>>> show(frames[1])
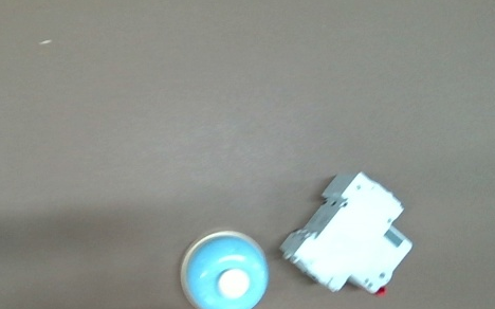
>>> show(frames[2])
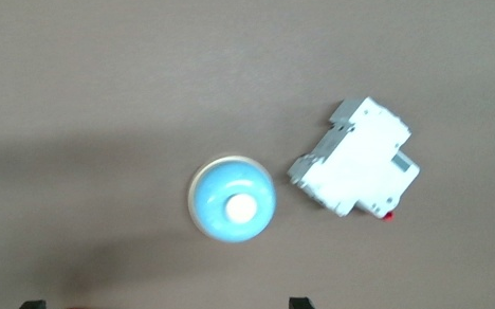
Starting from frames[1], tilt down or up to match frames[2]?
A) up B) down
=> B
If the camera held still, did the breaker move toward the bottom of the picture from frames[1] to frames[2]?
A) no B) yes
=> A
